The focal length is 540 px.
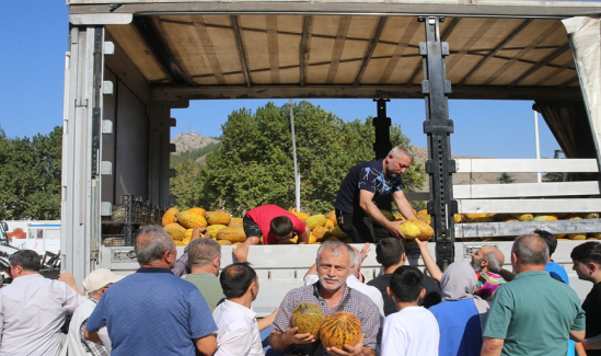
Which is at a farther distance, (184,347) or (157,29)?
(157,29)

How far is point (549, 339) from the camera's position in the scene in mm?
3439

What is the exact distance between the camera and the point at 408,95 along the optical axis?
28.3 feet

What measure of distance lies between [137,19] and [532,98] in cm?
614

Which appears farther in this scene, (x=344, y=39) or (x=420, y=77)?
(x=420, y=77)

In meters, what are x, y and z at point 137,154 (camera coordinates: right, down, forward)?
(-2.41, -0.34, 7.99)

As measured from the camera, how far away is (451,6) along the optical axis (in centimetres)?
547

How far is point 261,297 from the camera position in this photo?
4.81 meters

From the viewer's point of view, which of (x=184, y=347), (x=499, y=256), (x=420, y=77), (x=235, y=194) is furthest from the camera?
(x=235, y=194)

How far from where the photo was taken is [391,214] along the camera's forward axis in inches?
252

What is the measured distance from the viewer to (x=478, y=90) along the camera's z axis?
869cm

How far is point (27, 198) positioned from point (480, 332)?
53.8 metres

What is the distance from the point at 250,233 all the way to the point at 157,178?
3.37 m

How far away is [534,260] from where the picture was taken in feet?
11.6

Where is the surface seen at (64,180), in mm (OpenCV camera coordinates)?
(-2169, 22, 4955)

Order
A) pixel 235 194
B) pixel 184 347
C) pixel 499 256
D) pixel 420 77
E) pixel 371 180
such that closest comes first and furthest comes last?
pixel 184 347 → pixel 499 256 → pixel 371 180 → pixel 420 77 → pixel 235 194

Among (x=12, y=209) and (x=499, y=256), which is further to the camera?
(x=12, y=209)

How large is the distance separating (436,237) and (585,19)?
264cm

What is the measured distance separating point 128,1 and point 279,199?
3951 cm

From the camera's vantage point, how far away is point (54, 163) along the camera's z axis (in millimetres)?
57739

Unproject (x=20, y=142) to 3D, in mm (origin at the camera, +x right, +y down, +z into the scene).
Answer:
(-28077, -3479, 54351)

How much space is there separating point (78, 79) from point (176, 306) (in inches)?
115

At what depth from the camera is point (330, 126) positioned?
171ft
